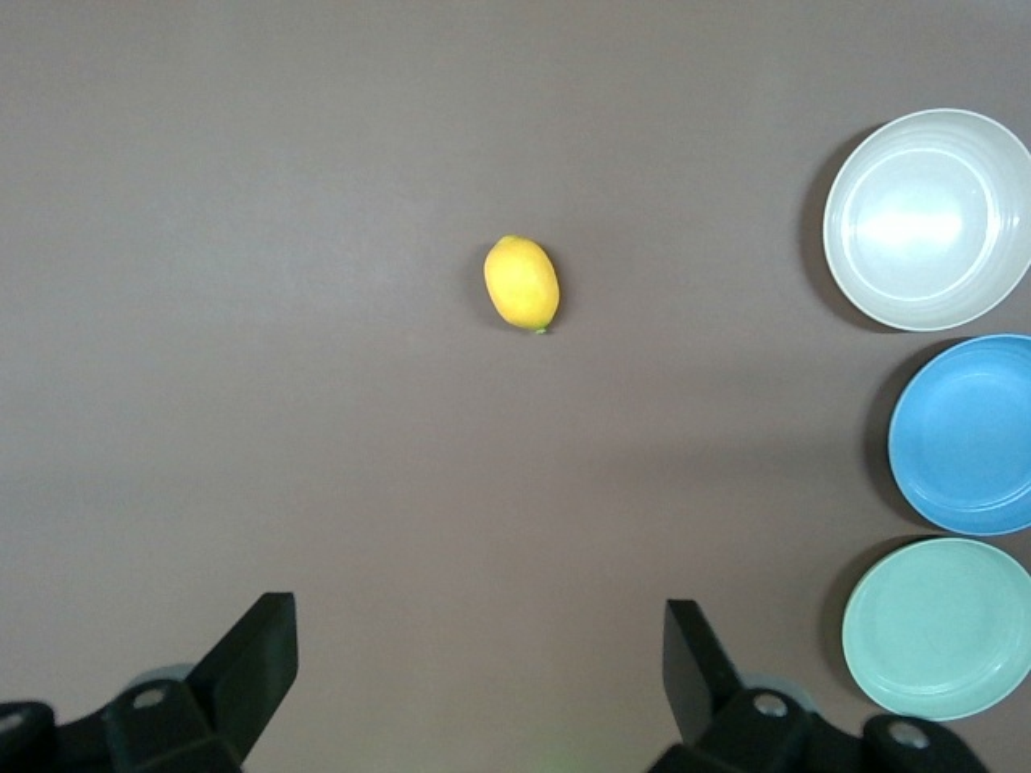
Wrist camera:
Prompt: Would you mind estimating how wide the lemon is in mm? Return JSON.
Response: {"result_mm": 60}

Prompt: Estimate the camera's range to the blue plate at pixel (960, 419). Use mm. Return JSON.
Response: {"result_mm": 608}

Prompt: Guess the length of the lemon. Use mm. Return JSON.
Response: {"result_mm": 88}

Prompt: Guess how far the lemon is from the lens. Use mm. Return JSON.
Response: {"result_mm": 544}

